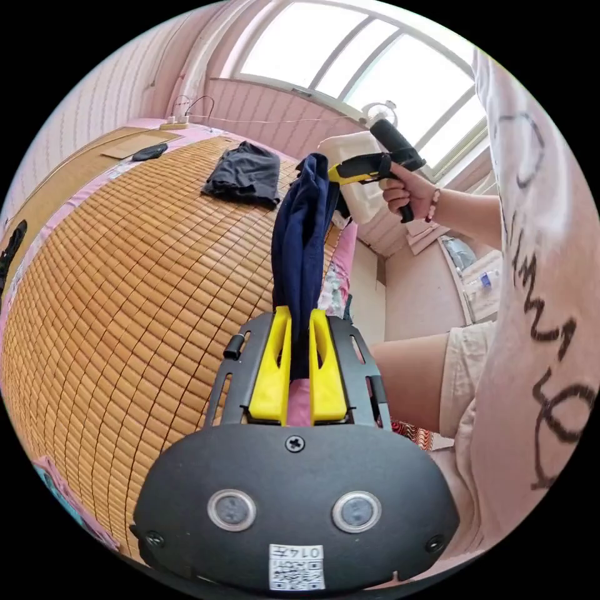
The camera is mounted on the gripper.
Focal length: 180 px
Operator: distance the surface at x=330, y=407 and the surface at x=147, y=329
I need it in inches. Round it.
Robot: My estimate is 16 inches.
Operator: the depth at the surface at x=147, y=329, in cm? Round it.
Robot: 28 centimeters.
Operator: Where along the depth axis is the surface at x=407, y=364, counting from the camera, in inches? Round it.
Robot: 11 inches or so.
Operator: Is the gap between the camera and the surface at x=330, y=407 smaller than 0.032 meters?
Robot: No.
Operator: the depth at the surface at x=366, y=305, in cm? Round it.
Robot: 160 centimeters.
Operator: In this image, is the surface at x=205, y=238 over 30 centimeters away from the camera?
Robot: Yes.
